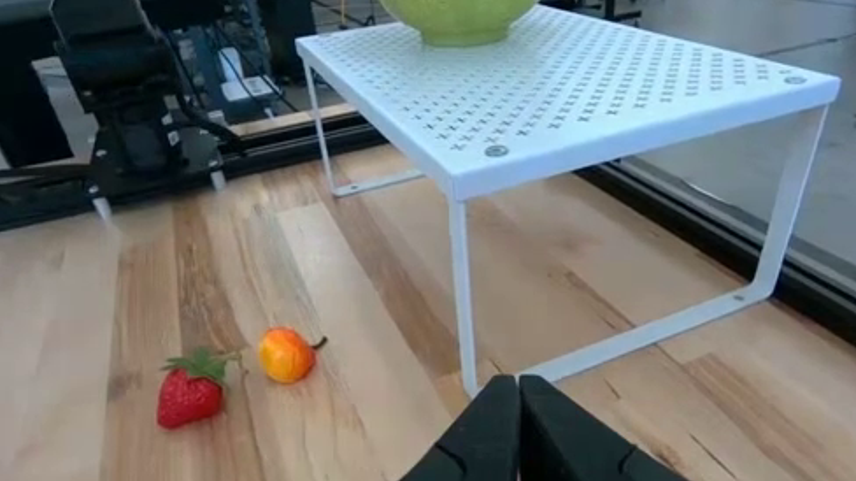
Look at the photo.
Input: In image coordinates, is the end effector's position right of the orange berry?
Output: Yes.
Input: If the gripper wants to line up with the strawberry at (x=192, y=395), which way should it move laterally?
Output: Left.
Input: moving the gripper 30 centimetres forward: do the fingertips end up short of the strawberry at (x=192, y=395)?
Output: No.
